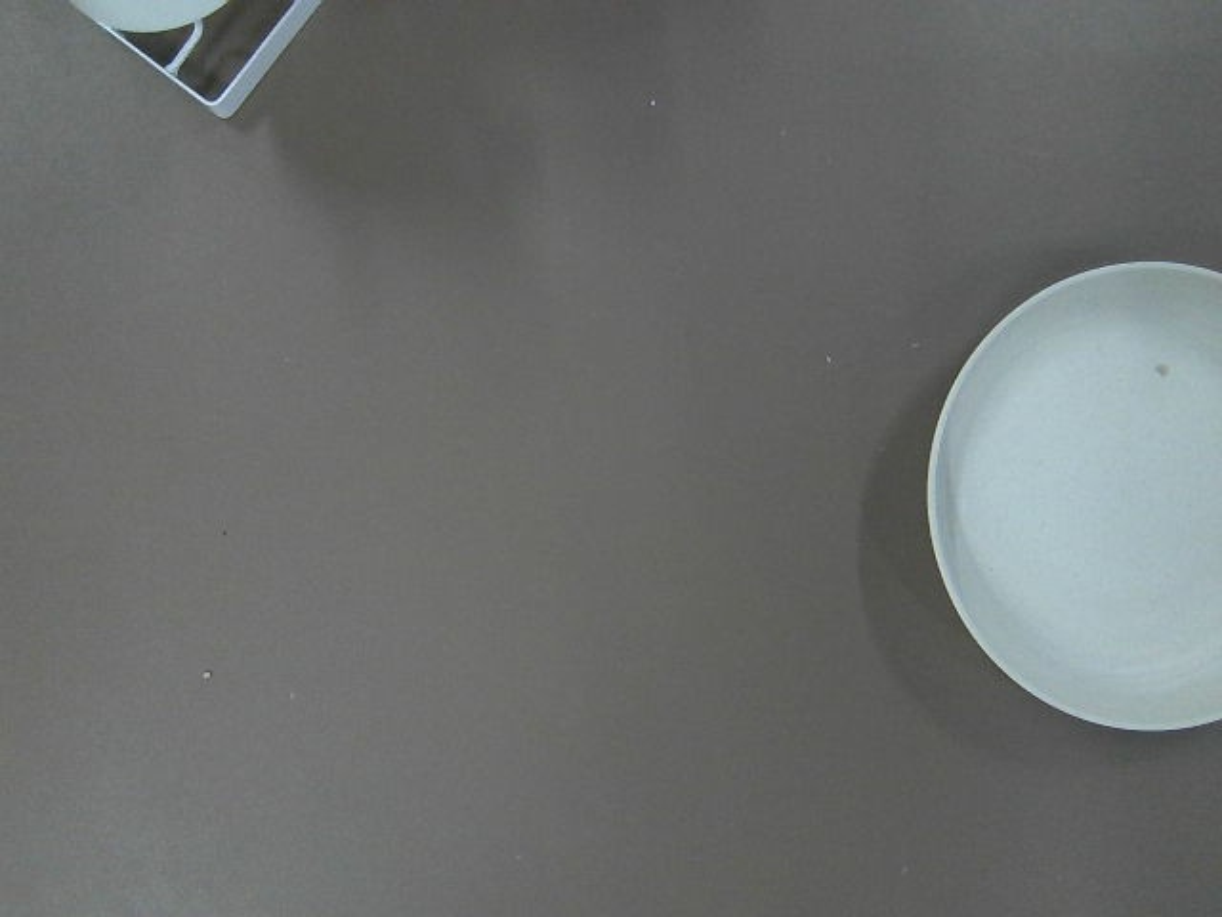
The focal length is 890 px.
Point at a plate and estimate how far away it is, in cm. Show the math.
Position in the image: (1075, 463)
Edge pixels: (1074, 277), (1074, 715)
Apparent size = 715 - 277 = 438 px
Real size ≈ 19.1 cm
Distance from the camera = focal length · real size / apparent size = 890 · 19.1 / 438 = 38.8 cm
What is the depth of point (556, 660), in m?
0.389
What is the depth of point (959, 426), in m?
0.393
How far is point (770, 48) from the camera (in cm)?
39.4
